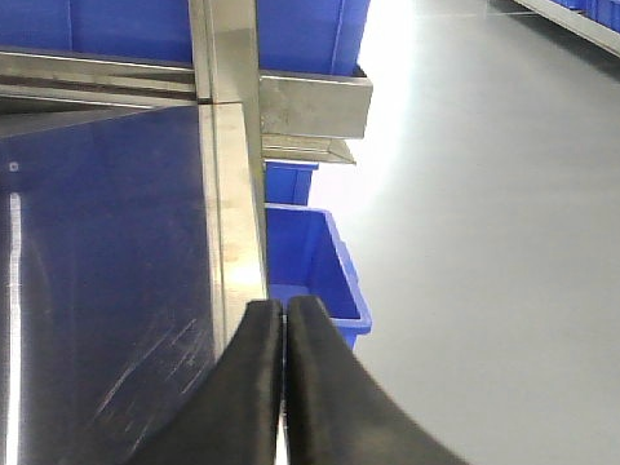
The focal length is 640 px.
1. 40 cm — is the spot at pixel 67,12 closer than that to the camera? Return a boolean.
False
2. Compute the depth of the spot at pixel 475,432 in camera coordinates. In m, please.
1.263 m or so.
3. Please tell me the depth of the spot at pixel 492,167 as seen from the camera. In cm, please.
I'd estimate 222.1 cm.
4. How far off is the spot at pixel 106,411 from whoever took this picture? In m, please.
Close to 0.302 m.
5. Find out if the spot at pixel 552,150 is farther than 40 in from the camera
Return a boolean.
True
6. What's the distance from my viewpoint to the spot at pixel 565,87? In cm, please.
Roughly 292.1 cm.
